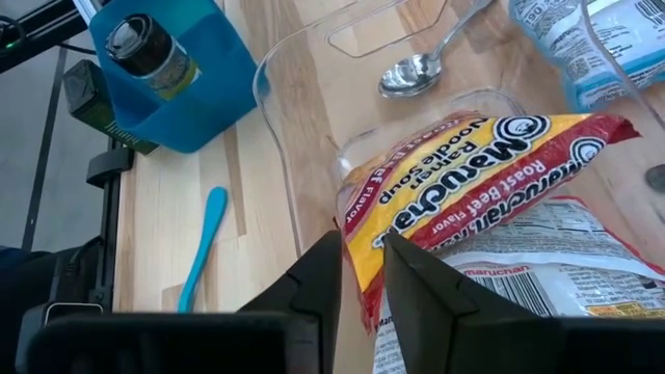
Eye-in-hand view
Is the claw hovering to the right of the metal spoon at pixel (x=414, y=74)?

No

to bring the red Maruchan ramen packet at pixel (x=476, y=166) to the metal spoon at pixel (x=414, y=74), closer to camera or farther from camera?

Farther

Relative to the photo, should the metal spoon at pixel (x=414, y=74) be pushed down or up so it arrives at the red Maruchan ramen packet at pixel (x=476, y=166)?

Down

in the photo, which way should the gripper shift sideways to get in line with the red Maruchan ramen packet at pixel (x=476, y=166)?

Right

